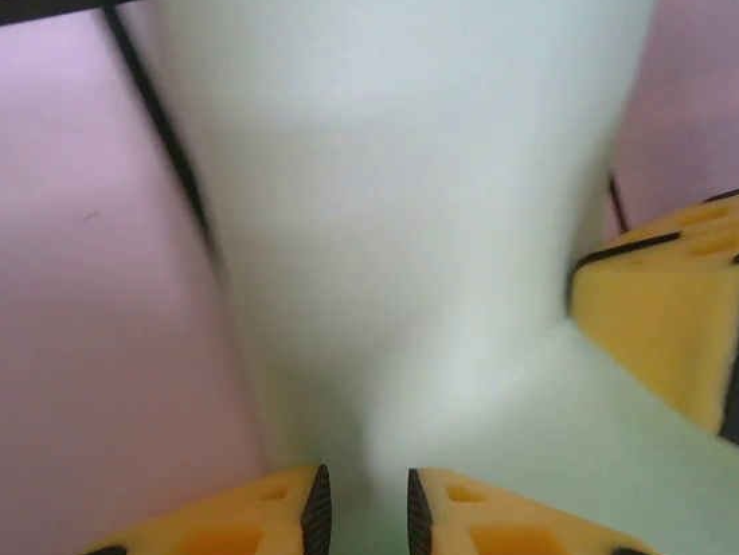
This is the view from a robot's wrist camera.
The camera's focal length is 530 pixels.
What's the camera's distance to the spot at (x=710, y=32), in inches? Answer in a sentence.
In this image, the depth of the spot at (x=710, y=32) is roughly 6.5 inches.
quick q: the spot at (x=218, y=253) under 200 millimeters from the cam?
Yep
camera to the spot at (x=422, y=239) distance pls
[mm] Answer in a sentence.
Seen from the camera, the spot at (x=422, y=239) lies at a depth of 105 millimeters.
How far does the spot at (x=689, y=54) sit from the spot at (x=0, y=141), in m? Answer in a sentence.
The straight-line distance between the spot at (x=0, y=141) and the spot at (x=689, y=54) is 0.175 meters.
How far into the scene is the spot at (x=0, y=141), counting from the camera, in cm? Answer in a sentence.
From the viewpoint of this photo, the spot at (x=0, y=141) is 7.2 centimeters away.
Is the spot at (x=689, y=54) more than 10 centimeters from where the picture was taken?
Yep
